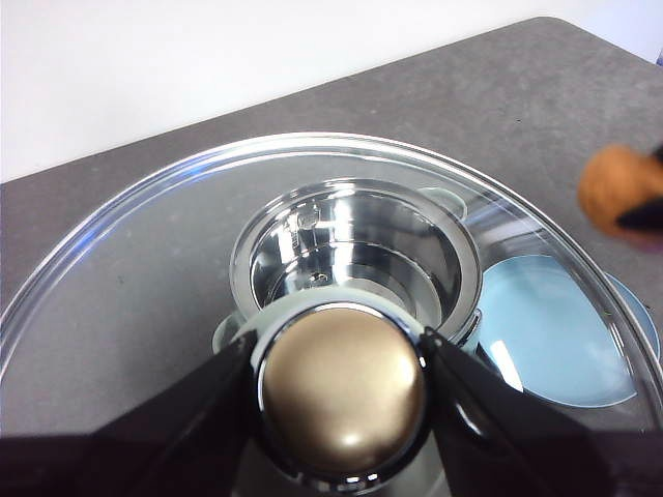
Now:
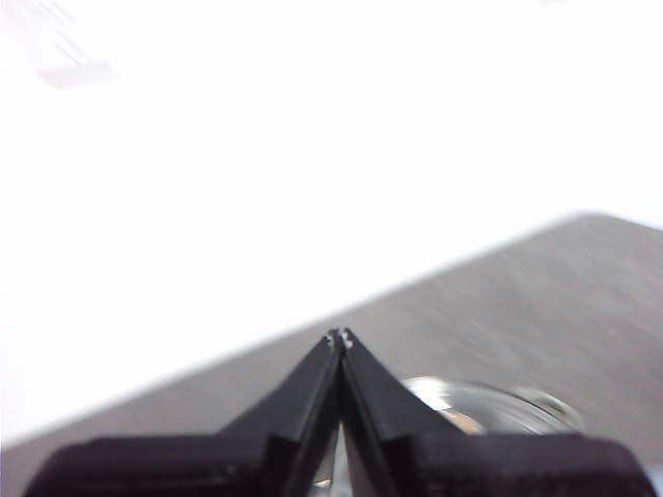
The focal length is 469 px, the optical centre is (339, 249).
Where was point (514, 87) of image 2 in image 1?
out of view
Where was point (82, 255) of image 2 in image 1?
out of view
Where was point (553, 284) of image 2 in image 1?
[489, 87]
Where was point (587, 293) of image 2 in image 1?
[518, 99]
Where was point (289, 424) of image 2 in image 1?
on the gripper
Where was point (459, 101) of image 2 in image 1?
out of view
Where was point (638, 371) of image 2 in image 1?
[541, 174]
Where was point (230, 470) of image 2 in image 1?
on the gripper
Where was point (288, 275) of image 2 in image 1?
[217, 53]
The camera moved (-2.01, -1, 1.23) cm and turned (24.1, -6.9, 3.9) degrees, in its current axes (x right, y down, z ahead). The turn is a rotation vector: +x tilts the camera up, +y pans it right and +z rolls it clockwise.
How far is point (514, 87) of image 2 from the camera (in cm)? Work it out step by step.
Same point in image 1: out of view, so can't triangulate
Estimated depth ~ 96.8 cm
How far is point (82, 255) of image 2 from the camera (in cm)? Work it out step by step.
Same point in image 1: out of view, so can't triangulate
Estimated depth ~ 71.8 cm
